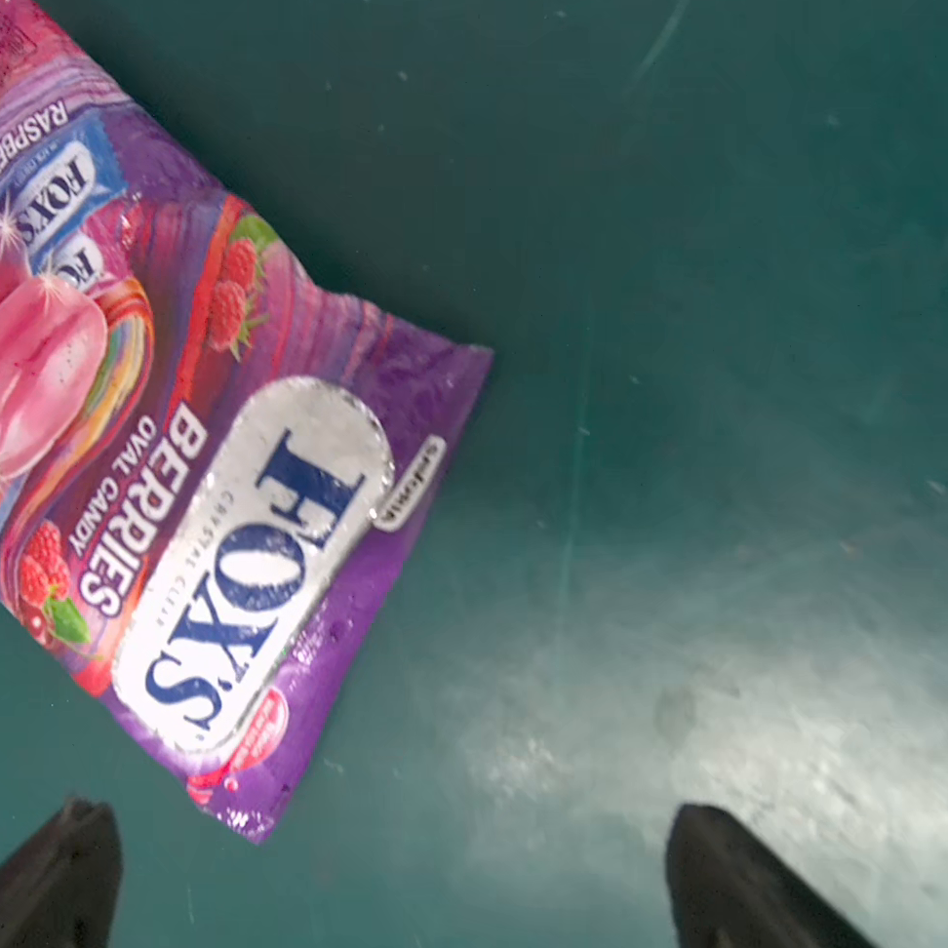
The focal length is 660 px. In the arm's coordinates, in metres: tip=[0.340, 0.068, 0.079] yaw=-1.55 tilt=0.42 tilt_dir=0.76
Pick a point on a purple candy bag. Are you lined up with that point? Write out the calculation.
Purple candy bag: pixel (165, 430)
Spot straight below the gripper: (476, 645)
Offset right in the picture ≈ -0.064 m
Offset up in the picture ≈ 0.051 m
Picture right, in the arm's axes = (cos(yaw), sin(yaw)) = (cos(-1.55), sin(-1.55)) = (0.021, -1.000)
Picture up, in the arm's axes = (-sin(yaw), cos(yaw)) = (1.000, 0.021)
Move = offset right × picture right + offset up × picture up = -0.064 × (0.021, -1.000) + 0.051 × (1.000, 0.021) = (0.050, 0.065) m
Goal = tip + move = (0.340, 0.068) + (0.050, 0.065) = (0.390, 0.133) m
Length of the move = √(0.050² + 0.065²) = 0.082 m
Lined up (within 0.02 m)? 0.082 ≥ 0.02, so no
